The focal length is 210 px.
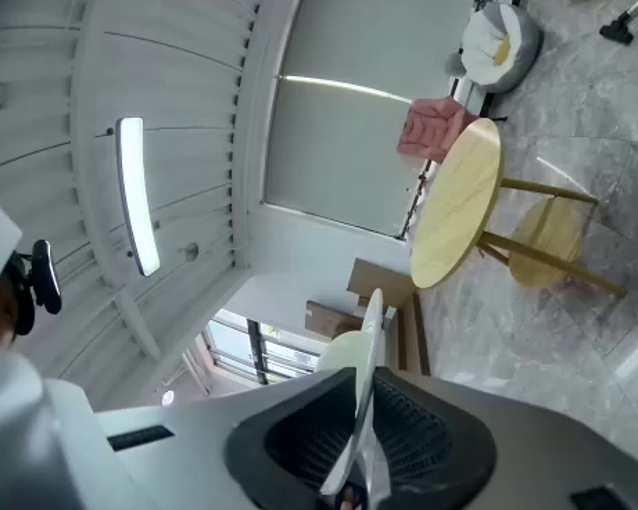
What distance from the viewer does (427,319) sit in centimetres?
200.2

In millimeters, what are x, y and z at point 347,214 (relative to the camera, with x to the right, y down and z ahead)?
(375, -560, 2823)

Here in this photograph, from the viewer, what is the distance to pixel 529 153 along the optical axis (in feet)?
2.945

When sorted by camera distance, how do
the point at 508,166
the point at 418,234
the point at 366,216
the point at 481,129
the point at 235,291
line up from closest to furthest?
the point at 481,129 → the point at 418,234 → the point at 508,166 → the point at 366,216 → the point at 235,291

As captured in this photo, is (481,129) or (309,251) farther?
(309,251)

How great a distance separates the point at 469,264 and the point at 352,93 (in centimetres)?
225.8

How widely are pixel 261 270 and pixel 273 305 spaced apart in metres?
0.705

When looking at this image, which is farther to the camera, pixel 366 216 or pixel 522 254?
pixel 366 216

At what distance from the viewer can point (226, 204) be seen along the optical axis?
2.876 meters

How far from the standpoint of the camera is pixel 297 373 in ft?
16.861

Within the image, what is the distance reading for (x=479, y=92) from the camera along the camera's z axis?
1.508 metres

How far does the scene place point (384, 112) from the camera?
2105 mm

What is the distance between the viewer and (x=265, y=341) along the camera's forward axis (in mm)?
4848

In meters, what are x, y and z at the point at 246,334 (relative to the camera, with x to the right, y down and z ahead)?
(-1.815, 1.893, 4.926)

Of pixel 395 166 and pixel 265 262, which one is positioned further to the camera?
pixel 265 262

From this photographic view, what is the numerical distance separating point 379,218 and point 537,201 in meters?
1.941

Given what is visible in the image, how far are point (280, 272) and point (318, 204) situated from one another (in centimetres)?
124.3

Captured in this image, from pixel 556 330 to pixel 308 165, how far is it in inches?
112.95

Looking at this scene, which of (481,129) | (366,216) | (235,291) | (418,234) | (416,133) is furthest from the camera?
(235,291)

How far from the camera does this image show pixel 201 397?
6316mm

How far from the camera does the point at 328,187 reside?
273.6 centimetres

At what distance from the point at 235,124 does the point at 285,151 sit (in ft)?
2.367

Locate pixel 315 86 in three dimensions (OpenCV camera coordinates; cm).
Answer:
(-12.6, -201.8, 220.7)
